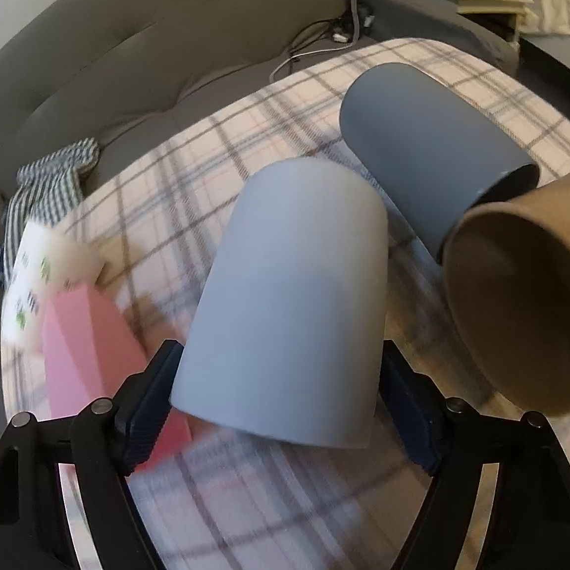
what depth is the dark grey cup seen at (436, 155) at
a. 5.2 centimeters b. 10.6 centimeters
b.

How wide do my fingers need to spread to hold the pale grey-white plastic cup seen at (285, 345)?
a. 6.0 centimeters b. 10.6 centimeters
a.

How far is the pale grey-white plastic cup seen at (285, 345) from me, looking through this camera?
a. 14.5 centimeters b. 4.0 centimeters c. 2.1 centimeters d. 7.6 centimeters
d.

